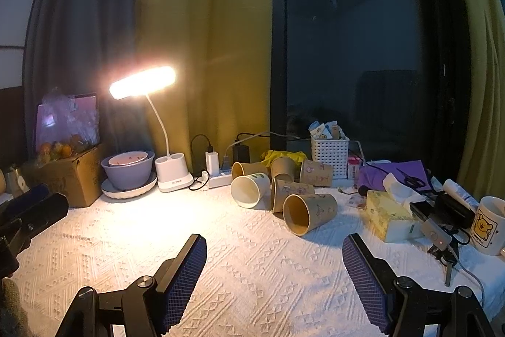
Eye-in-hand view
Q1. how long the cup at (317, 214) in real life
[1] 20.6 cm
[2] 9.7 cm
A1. [2] 9.7 cm

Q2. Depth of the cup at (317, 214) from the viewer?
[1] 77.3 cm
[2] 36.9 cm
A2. [2] 36.9 cm

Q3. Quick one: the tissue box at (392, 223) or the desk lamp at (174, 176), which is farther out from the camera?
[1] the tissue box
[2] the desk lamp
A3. [2] the desk lamp

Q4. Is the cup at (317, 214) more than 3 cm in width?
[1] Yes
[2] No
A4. [1] Yes

